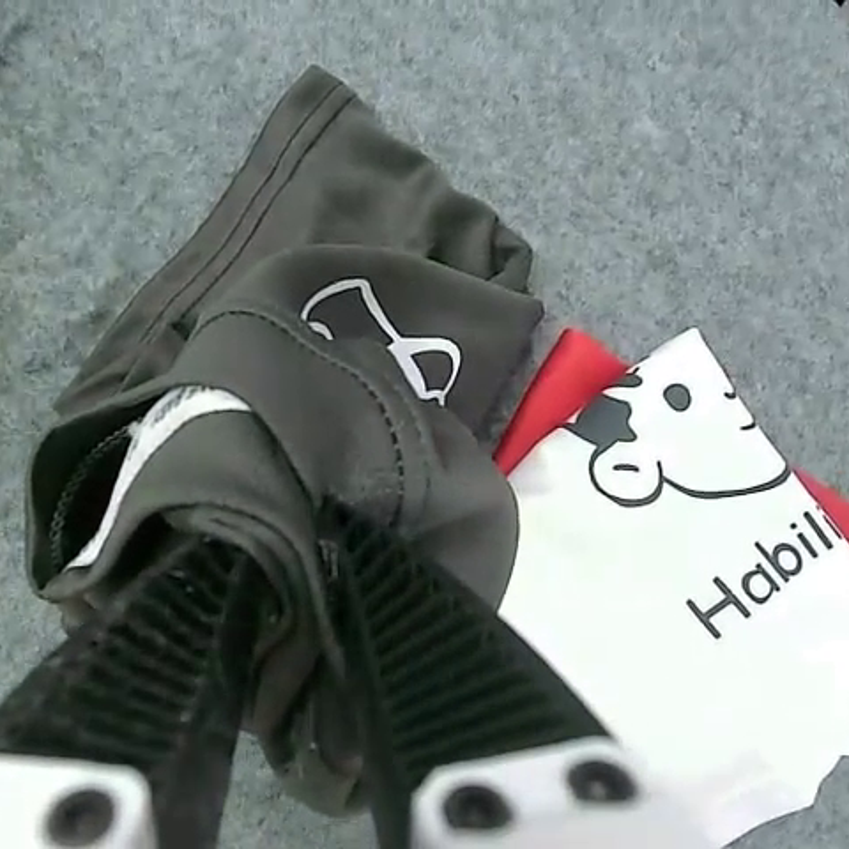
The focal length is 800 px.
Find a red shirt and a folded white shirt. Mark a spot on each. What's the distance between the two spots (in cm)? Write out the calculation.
Red shirt: pixel (561, 390), depth: about 31.2 cm
Folded white shirt: pixel (701, 566), depth: about 29.9 cm
Gap across the image: about 8.2 cm
Depth gap = 31.2 - 29.9 = 1.3 cm
Distance = sqrt(gap across the image^2 + depth gap^2) = sqrt(8.2^2 + 1.3^2) = 8.3 cm
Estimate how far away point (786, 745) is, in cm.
29.8
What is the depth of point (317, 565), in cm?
12.5
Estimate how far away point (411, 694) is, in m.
0.093
